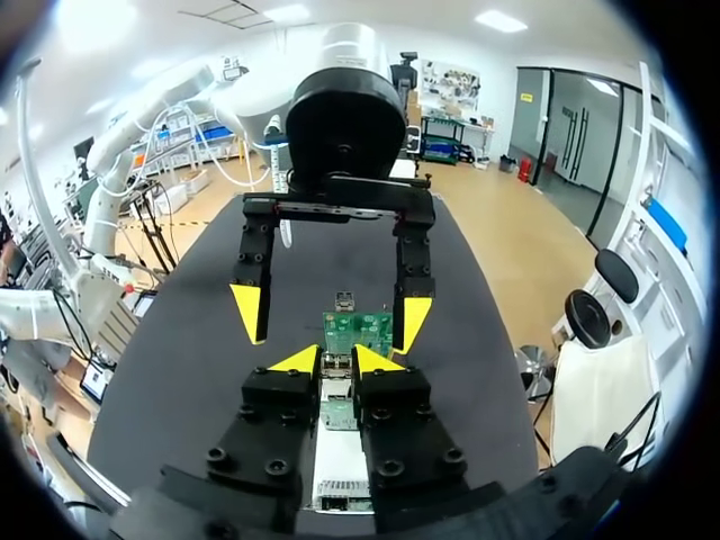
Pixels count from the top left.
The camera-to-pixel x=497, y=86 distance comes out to 2680 mm.
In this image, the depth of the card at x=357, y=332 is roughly 205 mm.
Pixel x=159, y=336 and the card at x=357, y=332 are 366 mm apart.
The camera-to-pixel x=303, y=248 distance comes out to 498 mm.
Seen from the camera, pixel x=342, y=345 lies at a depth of 220 mm.
